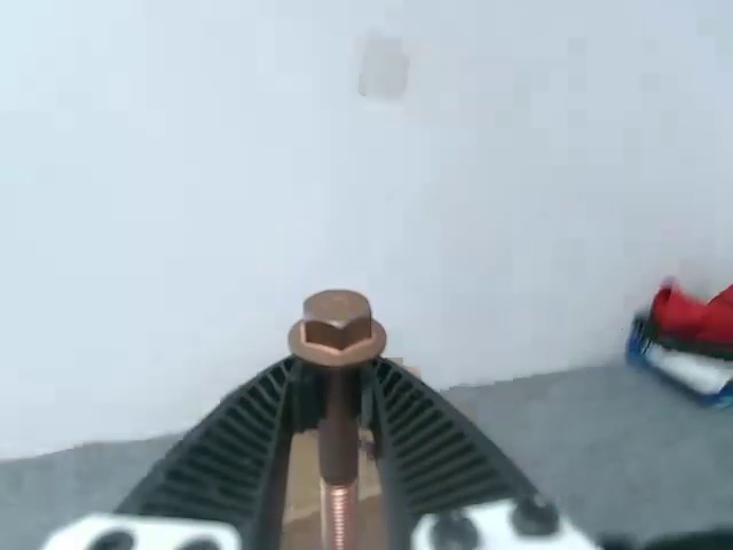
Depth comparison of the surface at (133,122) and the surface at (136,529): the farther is the surface at (133,122).
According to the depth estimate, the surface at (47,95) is 413 mm from the camera.
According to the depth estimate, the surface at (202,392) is 538 mm from the camera.
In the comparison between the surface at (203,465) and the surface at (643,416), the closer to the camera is the surface at (203,465).
